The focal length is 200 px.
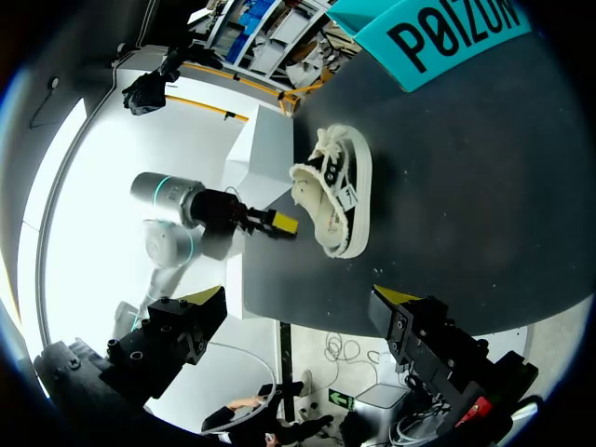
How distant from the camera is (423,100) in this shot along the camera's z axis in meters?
0.24

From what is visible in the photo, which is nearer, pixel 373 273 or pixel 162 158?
pixel 373 273

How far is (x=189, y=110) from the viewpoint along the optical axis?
1581mm

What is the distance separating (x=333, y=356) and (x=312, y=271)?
1217 mm

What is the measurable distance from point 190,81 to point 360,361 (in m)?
3.00

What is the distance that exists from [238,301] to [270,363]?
933mm

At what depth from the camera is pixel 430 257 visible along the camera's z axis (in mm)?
219

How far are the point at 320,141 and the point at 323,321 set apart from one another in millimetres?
353

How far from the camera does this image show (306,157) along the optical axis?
0.53m

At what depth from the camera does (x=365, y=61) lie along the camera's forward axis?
0.37 meters

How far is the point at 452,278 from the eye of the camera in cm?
18.6

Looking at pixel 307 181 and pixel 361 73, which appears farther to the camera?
pixel 361 73

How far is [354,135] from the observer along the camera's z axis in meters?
0.33

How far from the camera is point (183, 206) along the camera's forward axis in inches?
12.14

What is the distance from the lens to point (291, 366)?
158.3 cm

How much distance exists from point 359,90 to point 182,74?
7.300 feet

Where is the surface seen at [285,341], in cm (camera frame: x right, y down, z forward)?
(-13.6, 116.3, 165.4)

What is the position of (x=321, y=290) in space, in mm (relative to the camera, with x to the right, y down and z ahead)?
(46, 142, 388)

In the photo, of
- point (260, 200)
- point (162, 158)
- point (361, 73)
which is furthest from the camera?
point (162, 158)

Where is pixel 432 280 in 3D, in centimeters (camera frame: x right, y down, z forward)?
(17.6, 7.9, 20.9)

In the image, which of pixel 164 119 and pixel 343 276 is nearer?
pixel 343 276

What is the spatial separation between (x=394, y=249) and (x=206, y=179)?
1725mm

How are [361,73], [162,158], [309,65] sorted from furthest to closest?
[309,65]
[162,158]
[361,73]
